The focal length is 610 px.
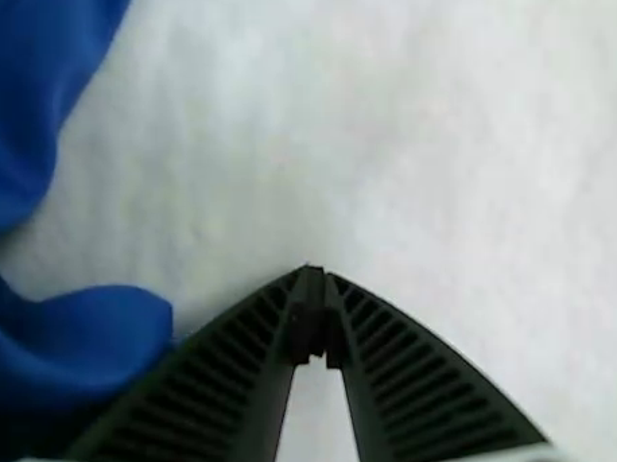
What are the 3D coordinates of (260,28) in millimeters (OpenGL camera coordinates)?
(-10, 40, -121)

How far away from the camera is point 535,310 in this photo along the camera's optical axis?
12.4cm

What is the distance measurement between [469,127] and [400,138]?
14 millimetres

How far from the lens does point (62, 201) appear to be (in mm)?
133

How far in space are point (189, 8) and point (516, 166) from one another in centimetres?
7.3

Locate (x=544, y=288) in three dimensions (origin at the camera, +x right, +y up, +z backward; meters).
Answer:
(0.049, -0.012, -0.123)

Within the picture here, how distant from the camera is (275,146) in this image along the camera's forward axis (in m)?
0.125

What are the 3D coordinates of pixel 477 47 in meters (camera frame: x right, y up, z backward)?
(0.033, 0.036, -0.116)

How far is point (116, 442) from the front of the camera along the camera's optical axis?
86 millimetres

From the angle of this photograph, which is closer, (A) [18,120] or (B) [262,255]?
(A) [18,120]

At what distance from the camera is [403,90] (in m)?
0.119

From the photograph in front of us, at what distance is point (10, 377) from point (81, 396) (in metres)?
0.010

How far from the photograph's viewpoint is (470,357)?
0.419 ft

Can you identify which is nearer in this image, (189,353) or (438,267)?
(189,353)

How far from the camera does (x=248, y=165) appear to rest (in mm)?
126

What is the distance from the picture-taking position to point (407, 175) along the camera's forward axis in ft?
0.401

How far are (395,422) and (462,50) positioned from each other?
7.1 cm

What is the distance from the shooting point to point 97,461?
0.083m

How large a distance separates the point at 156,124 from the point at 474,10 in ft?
0.223

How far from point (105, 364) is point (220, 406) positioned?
0.85 inches

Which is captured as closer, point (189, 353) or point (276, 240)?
point (189, 353)
